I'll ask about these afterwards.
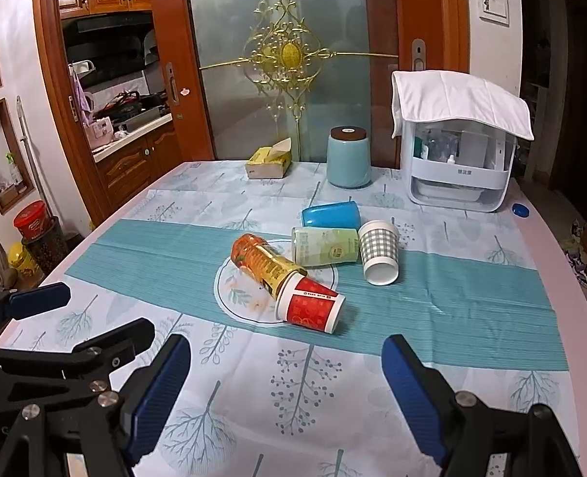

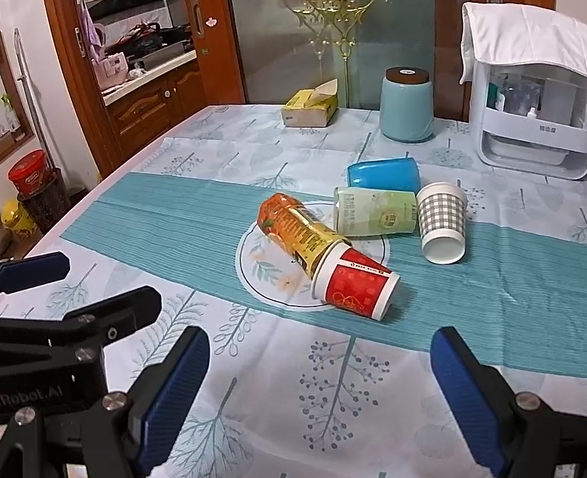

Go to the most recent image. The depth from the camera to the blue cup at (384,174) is 18.7in.
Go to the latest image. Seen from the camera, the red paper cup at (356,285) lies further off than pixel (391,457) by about 3.4in.
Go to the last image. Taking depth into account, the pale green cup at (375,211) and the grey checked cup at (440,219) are 3.2in apart.
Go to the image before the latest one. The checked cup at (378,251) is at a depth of 17.1in.
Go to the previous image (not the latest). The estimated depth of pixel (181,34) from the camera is 29.0in.
